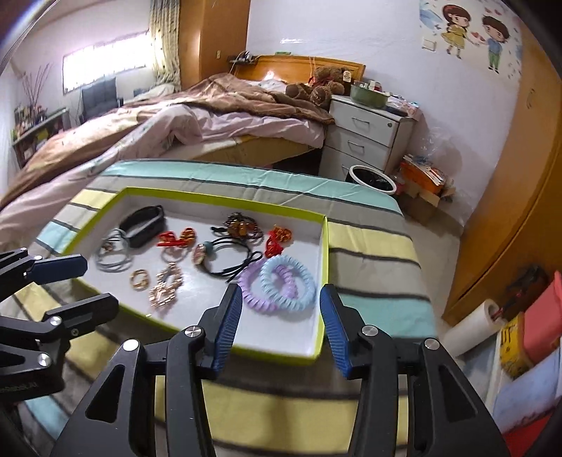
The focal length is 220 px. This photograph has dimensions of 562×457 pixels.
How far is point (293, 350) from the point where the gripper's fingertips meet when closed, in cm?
5.9

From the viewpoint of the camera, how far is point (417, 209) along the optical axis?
44.52 inches

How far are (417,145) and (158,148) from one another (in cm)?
140.9

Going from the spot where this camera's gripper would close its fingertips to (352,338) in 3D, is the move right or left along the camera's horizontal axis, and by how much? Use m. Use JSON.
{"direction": "right", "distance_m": 0.027}

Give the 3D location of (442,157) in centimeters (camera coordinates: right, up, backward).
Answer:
(103.9, 50.2, -102.3)

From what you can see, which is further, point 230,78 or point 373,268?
point 230,78

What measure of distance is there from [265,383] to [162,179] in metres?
0.336

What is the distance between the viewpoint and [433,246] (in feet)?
3.372

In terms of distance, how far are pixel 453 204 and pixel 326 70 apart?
1.204 metres

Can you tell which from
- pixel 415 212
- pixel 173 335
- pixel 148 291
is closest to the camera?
pixel 173 335

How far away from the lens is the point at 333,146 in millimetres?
1124

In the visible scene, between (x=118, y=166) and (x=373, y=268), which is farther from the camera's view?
(x=118, y=166)

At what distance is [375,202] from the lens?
31.6 centimetres

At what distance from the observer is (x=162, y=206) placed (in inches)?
10.04

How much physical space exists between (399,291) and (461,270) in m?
0.999

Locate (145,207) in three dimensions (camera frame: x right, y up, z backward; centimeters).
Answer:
(-17.3, 3.7, -24.0)

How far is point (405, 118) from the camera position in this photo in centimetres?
84.1

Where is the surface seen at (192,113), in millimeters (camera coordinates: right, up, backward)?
(-326, 460, -670)

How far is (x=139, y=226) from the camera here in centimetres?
23.6

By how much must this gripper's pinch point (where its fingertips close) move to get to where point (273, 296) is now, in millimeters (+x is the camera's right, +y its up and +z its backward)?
(-6, -16, -52)

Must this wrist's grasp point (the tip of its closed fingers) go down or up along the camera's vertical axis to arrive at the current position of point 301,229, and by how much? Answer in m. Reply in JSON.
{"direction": "up", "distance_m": 0.044}

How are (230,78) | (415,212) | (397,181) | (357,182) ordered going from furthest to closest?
(230,78) → (415,212) → (397,181) → (357,182)

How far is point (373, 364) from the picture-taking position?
59 millimetres

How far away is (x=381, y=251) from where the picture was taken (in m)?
0.240

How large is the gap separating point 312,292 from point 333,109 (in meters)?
1.112

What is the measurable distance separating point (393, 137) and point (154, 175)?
100.7 centimetres

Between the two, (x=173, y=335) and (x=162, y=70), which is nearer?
(x=173, y=335)
